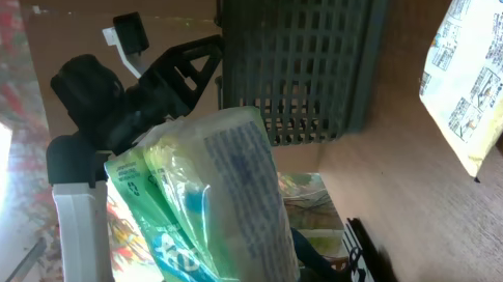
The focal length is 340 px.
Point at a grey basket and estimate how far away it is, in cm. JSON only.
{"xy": [301, 37], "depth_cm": 56.9}
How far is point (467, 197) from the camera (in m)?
0.363
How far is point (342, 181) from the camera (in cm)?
77.6
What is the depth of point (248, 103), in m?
0.609
